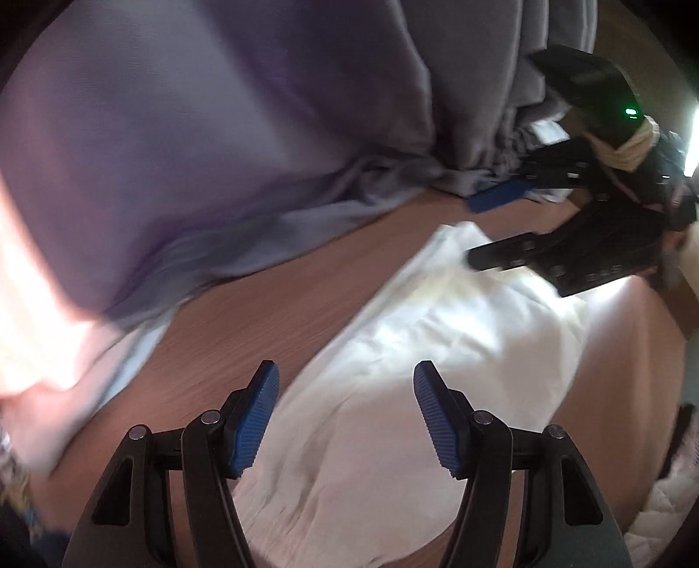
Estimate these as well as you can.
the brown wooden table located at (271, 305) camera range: 290 millimeters
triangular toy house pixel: not visible
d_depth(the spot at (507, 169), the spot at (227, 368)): 101 millimeters
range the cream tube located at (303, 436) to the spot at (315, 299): not in the image
